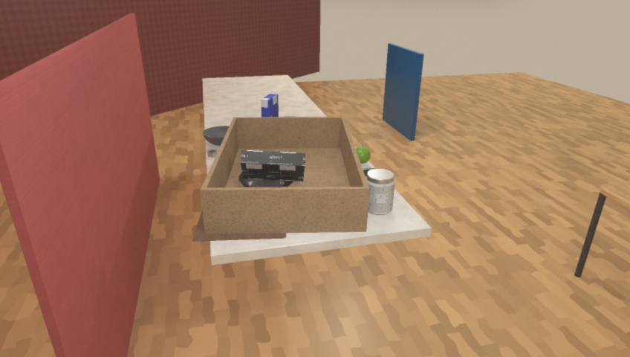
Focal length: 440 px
**Question:** Depth check: is the point at (x=281, y=300) in front of the jar at pixel (x=380, y=191) from the camera's point of view? Yes or no?
**Answer:** No

**Question:** Is the box at pixel (x=273, y=165) more than 0.92 meters from where the picture was taken? Yes or no?
**Answer:** Yes

**Question:** Checking: how far is the box at pixel (x=273, y=165) from the jar at pixel (x=380, y=191)? Use metres. Answer in a sentence.
**Answer:** The Euclidean distance from the box at pixel (x=273, y=165) to the jar at pixel (x=380, y=191) measures 0.30 meters.

**Question:** What distance is there between the point at (x=273, y=219) and the point at (x=494, y=265)? Use metres. Answer in a sentence.
**Answer:** The straight-line distance between the point at (x=273, y=219) and the point at (x=494, y=265) is 1.45 meters.

**Question:** Is the point at (x=302, y=137) nearer than 2 meters to the camera or not? Yes or no?
**Answer:** Yes

**Question:** Find the distance between the point at (x=273, y=219) and the camera. Use metres. Tell me briefly.
**Answer:** The depth of the point at (x=273, y=219) is 1.06 meters.

